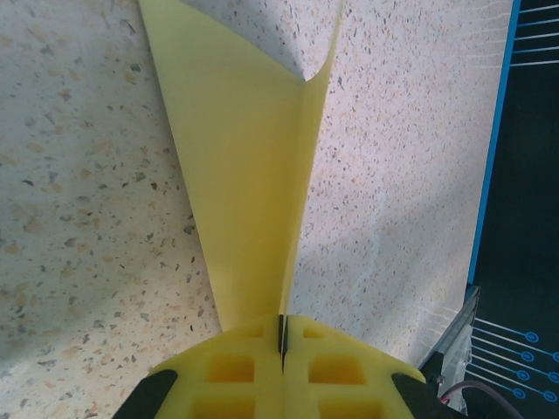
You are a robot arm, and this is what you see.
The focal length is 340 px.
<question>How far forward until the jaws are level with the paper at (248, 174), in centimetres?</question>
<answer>About 6.0 cm.</answer>
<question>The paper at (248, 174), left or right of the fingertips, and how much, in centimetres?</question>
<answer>Left 1.5 cm.</answer>
